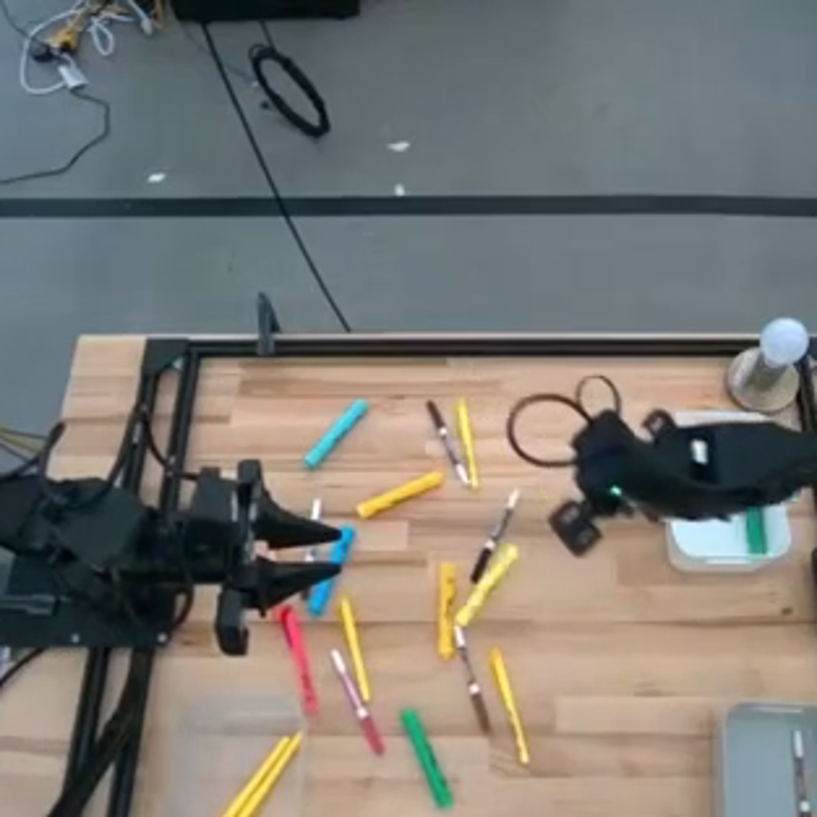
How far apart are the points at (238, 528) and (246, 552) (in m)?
0.026
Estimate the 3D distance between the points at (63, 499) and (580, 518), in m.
0.471
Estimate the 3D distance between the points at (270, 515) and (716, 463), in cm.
39.5
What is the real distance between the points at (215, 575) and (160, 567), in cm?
4.5
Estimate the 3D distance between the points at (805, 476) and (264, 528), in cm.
47.9
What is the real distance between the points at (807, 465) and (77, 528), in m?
0.585
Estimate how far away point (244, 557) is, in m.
0.729
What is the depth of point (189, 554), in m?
0.689
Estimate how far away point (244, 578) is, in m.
0.691
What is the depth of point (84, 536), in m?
0.622
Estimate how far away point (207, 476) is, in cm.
68.0
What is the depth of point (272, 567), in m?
0.703
